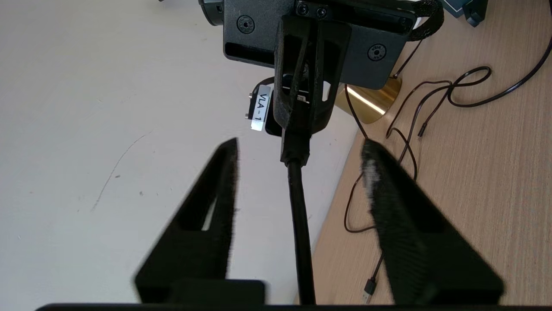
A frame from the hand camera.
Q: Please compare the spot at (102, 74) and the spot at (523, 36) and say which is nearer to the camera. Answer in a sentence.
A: The closer one is the spot at (523, 36).
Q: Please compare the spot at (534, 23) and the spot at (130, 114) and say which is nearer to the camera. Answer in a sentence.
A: The closer one is the spot at (534, 23).
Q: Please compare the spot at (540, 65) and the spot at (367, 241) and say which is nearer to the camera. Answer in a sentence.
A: The closer one is the spot at (540, 65).
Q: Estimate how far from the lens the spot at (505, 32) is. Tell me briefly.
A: About 378 millimeters.
